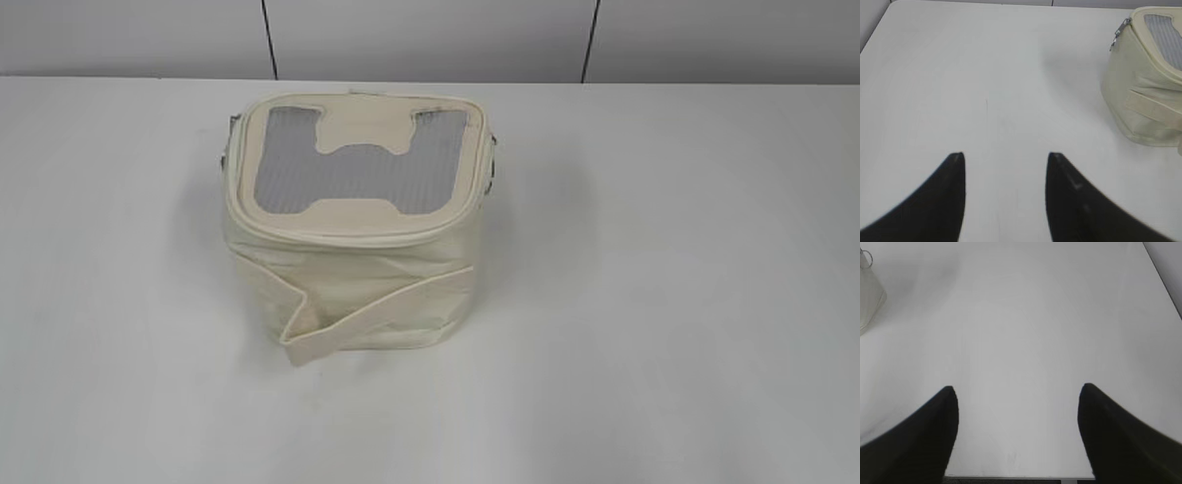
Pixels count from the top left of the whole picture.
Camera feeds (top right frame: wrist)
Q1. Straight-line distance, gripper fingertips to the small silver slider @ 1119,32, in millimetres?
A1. 384 millimetres

